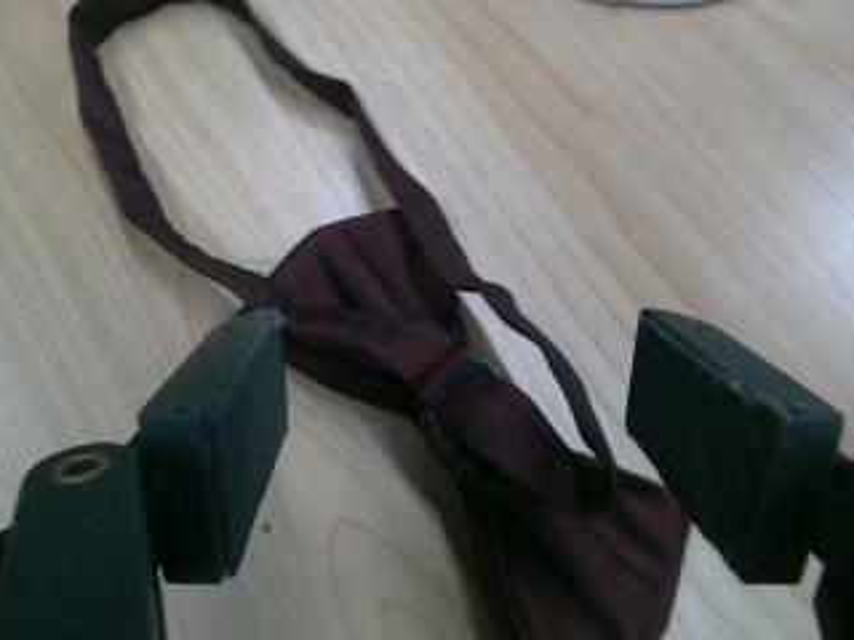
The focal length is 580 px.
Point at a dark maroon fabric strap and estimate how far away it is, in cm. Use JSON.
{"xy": [580, 526], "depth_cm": 11.9}
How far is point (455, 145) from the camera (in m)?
0.170
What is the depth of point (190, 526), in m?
0.068
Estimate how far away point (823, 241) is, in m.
0.170
